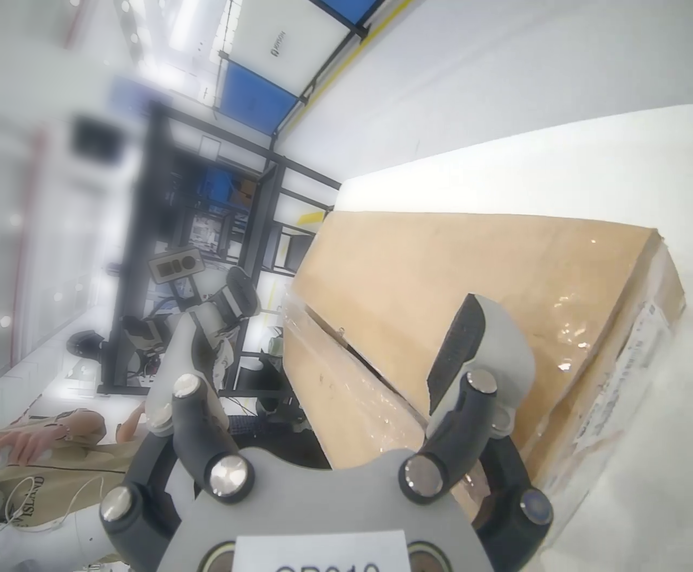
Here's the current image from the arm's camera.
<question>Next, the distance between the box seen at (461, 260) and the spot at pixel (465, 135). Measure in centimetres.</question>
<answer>130.5 cm</answer>
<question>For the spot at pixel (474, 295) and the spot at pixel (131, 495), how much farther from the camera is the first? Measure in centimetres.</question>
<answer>3.1 cm</answer>
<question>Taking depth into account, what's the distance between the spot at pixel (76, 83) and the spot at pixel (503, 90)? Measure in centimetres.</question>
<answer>452.8 cm</answer>
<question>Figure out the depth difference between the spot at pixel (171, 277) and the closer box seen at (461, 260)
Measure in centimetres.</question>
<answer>19.2 cm</answer>
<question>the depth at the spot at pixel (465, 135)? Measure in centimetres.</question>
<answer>114.3 cm</answer>
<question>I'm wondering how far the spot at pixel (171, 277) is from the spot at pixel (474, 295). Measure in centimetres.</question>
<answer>36.4 cm</answer>
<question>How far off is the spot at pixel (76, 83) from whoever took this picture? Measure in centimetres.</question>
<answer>277.2 cm</answer>
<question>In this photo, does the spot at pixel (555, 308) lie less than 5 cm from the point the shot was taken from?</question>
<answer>no</answer>
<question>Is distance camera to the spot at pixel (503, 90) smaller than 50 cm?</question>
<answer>no</answer>
